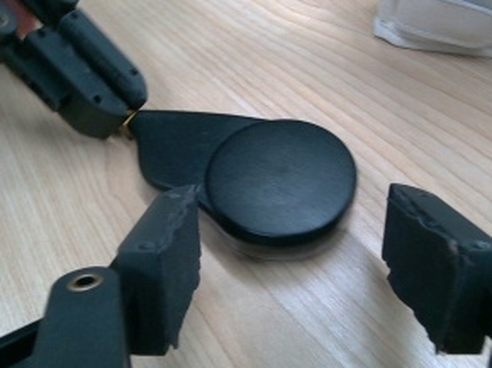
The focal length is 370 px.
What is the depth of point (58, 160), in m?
0.147
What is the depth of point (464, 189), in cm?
12.7
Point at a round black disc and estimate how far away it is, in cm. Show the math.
Pixel: (279, 182)
Edges: (204, 183), (355, 183)
Span in pixels = 355 − 204 = 151 px
Real span ≈ 4.1 cm
Depth = focal length × real span / span in pixels = 370 × 4.1 / 151 = 10.0 cm
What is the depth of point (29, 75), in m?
0.129
